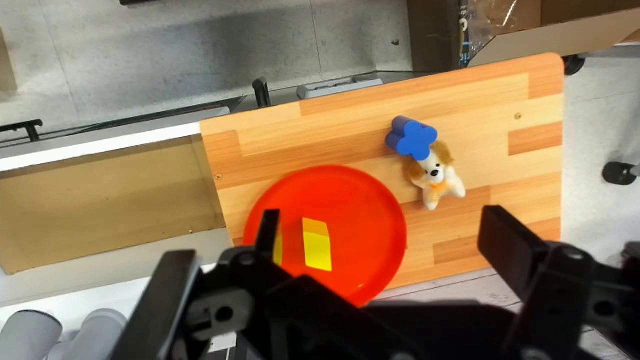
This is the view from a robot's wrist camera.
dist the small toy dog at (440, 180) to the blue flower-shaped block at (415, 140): 5.0 centimetres
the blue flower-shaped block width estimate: 4.3 centimetres
